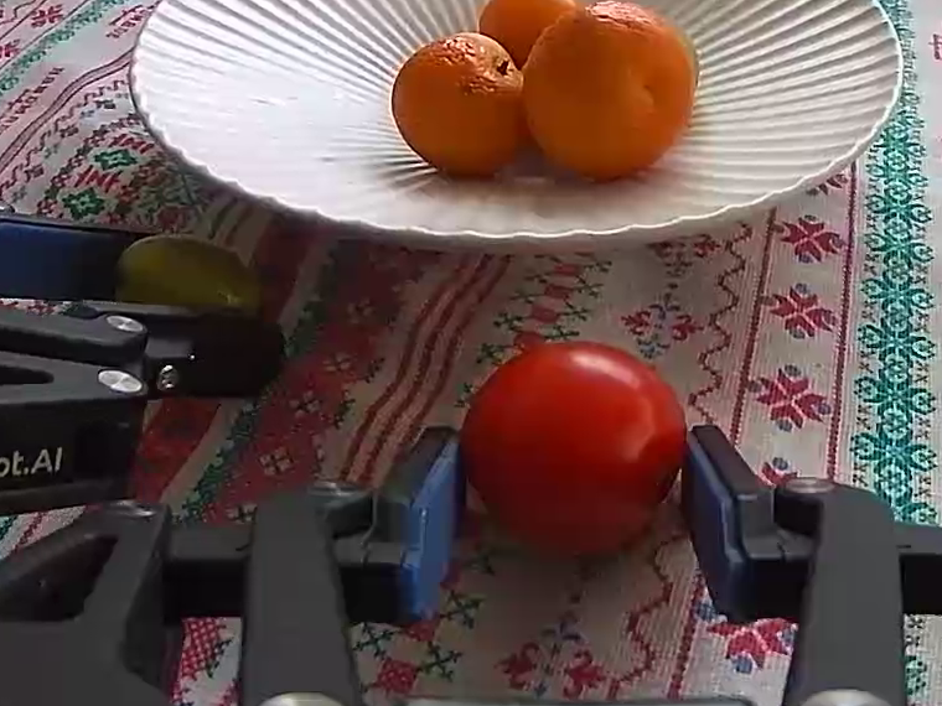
Measured horizontally, which is nearer the right border of the photo: the mandarin @ column 610, row 83 or the green fruit @ column 190, row 273?
[a] the green fruit
[b] the mandarin
b
Would a right-to-left scan of this photo reach the red tomato @ column 575, row 435 before the green fruit @ column 190, row 273?
[a] no
[b] yes
b
If a loop walks image rows from top to bottom, which of the red tomato @ column 575, row 435 or the green fruit @ column 190, row 273 does it hit last?
[a] the red tomato
[b] the green fruit
a
